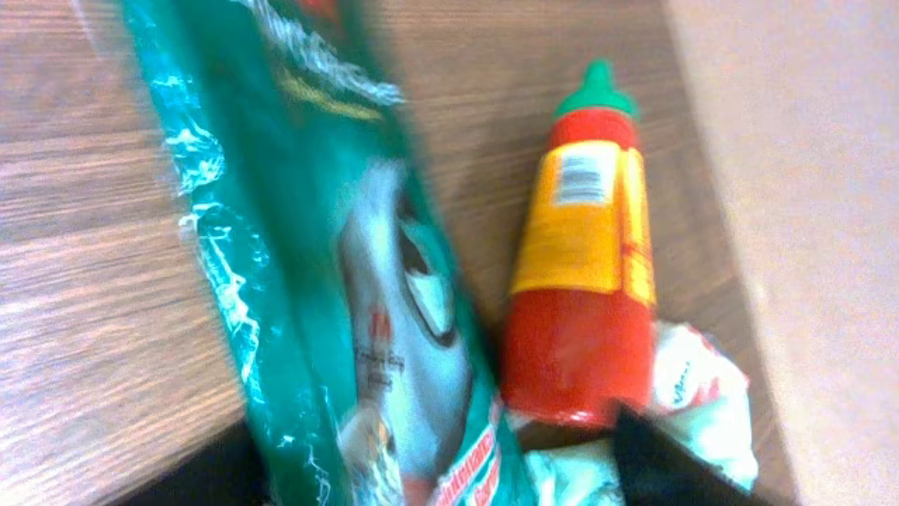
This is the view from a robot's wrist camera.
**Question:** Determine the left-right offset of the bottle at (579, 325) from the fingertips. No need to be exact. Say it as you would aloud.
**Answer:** Five centimetres to the right.

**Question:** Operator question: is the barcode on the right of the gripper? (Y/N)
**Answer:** Y.

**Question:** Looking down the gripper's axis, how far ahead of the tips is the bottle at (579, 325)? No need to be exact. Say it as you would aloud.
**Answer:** Seven centimetres.

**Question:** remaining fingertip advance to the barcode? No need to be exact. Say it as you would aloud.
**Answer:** Eleven centimetres.

